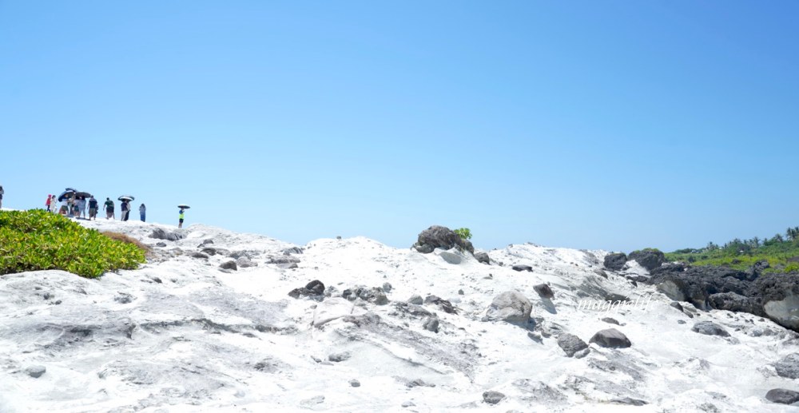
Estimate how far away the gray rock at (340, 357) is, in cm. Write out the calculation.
Opposite edges: (327, 358), (351, 355)
Physical span ≈ 32.4 cm
Span in the image = √((351 - 327)² + (358 - 355)²) = 24 px
Focal length ≈ 570 px
Distance from the camera = focal length × physical span / span in the image = 570 × 32.4 / 24 = 769.5 cm
